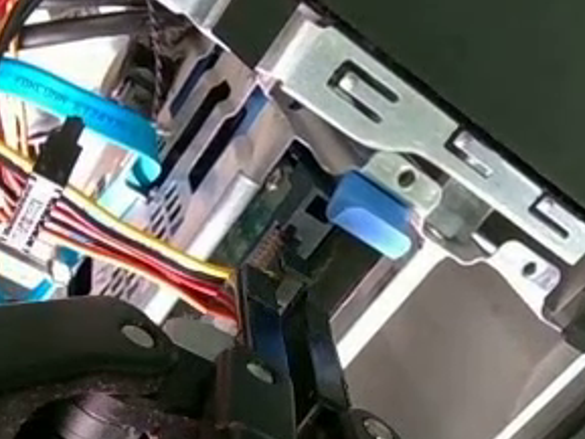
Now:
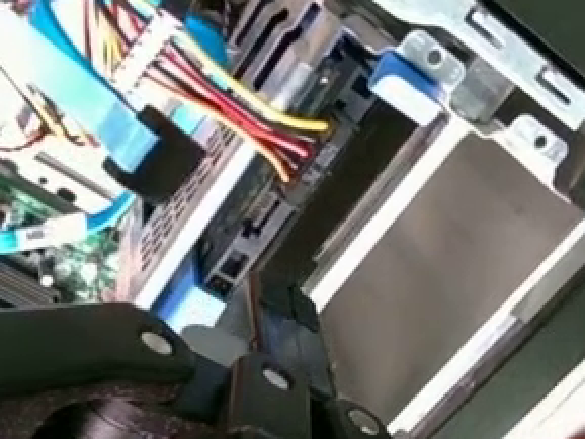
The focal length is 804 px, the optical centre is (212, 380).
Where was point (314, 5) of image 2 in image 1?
[260, 90]
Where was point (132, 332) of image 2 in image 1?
on the gripper
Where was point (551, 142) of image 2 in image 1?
[542, 269]
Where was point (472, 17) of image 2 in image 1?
[453, 142]
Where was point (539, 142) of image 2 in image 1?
[528, 269]
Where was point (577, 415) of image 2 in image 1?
out of view
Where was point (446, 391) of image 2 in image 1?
out of view
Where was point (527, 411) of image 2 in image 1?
out of view
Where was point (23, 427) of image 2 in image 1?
on the gripper
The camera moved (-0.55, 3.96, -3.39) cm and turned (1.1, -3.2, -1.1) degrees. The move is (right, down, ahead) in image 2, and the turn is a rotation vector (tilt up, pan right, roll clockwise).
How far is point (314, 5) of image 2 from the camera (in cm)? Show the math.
Same point in image 1: (260, 90)
Lens distortion: small
With the camera's turn undone = (260, 90) rotated by (-1.1, 3.2, 1.1) degrees = (310, 107)
Parallax in y = 107 - 5 = 102 px
Pixels from centre = 107 - 380 = -273 px
Depth = (focal length × move down - pixels from centre × move ahead) / parallax = (804 × 3.96 - (-273) × (-3.39)) / 102 = (3183.84 - 925.47) / 102 = 2258.37 / 102 = 22.1 cm
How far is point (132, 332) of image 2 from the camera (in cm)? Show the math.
Same point in image 1: it moves with the camera, so can't triangulate
Depth ≈ 11.5 cm
